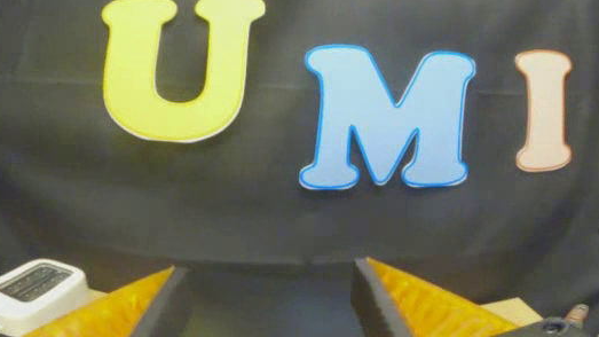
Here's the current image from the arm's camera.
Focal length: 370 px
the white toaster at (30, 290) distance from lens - 47 cm
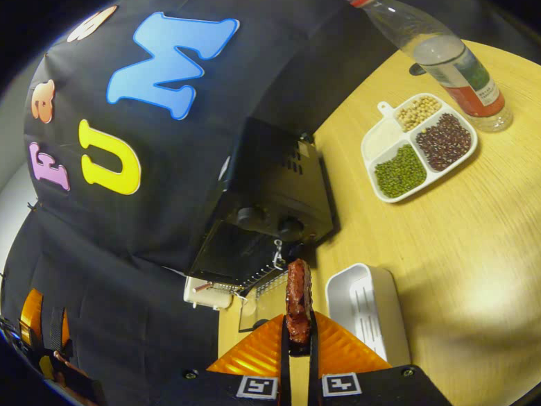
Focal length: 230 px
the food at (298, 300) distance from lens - 10 cm
